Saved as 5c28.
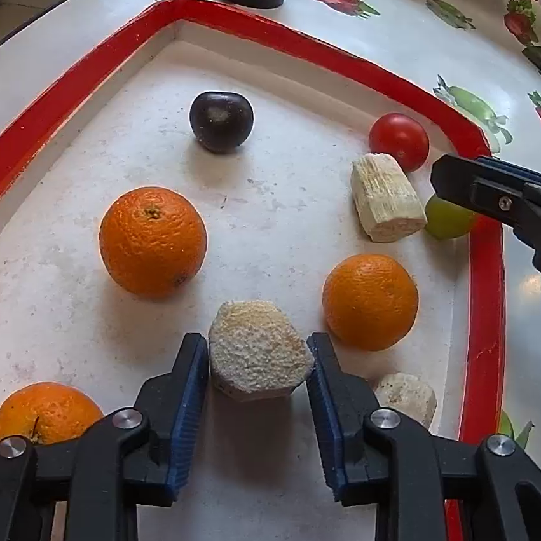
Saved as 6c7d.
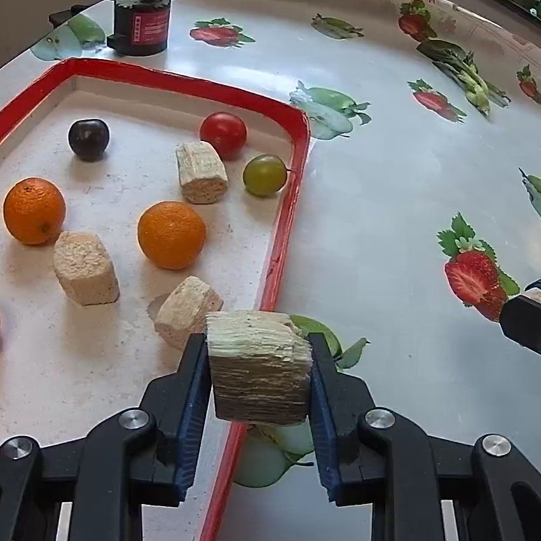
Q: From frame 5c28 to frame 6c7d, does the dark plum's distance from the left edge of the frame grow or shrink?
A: shrink
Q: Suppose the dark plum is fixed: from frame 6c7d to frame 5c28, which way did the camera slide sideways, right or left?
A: left
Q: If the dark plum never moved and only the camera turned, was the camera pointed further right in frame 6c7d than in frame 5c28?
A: yes
